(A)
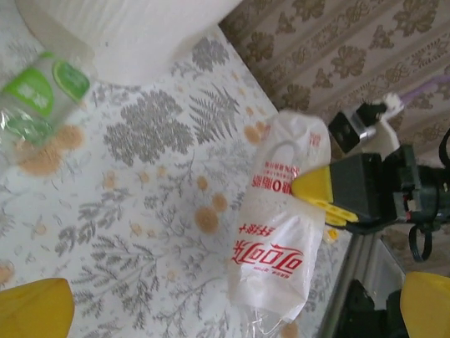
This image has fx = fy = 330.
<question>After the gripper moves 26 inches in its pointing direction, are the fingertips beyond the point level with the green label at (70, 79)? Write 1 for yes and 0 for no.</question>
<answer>1</answer>
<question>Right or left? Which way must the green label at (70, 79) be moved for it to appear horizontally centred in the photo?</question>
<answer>Right.</answer>
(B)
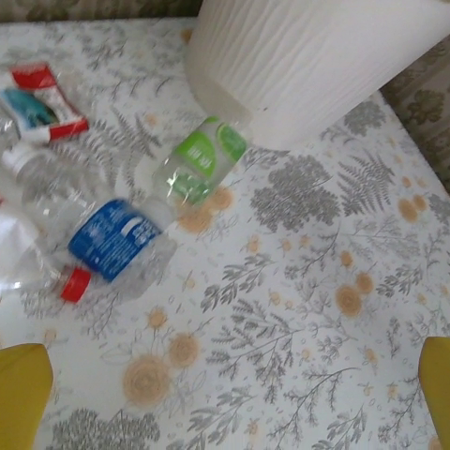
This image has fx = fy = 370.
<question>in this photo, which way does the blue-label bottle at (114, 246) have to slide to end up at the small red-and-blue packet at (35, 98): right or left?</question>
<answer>Left.</answer>
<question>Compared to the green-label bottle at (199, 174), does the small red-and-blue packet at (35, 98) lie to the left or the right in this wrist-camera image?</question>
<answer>Left.</answer>
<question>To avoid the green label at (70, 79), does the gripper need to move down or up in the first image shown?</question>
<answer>Down.</answer>
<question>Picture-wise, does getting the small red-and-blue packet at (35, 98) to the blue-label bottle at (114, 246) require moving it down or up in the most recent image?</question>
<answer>Down.</answer>
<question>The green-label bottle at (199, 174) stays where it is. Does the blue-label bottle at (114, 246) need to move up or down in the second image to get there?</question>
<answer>Up.</answer>
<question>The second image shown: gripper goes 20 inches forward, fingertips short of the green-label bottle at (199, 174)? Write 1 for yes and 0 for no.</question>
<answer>0</answer>
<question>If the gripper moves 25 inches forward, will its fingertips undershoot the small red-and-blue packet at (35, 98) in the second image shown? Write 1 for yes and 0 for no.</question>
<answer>0</answer>
